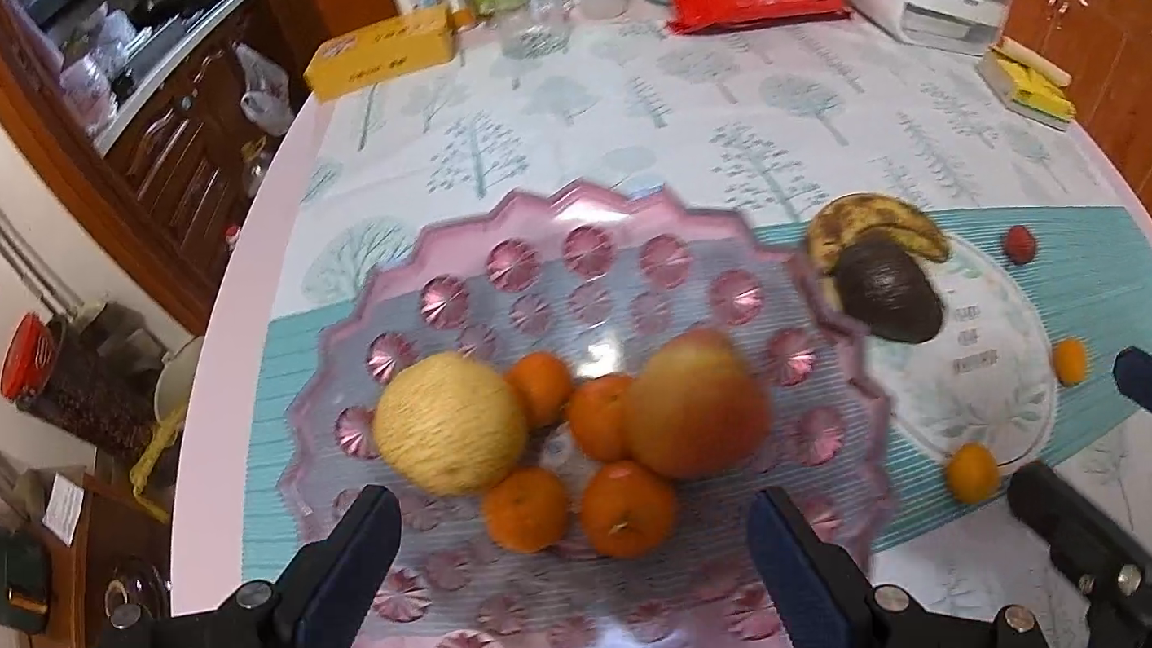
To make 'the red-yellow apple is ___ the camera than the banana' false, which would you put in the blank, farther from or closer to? Farther from
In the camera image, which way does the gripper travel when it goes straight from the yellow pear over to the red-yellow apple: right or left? Right
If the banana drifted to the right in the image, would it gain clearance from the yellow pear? Yes
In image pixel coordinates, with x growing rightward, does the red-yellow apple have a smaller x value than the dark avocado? Yes
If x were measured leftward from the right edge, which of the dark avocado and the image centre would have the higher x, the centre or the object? The centre
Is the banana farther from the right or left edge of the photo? Left
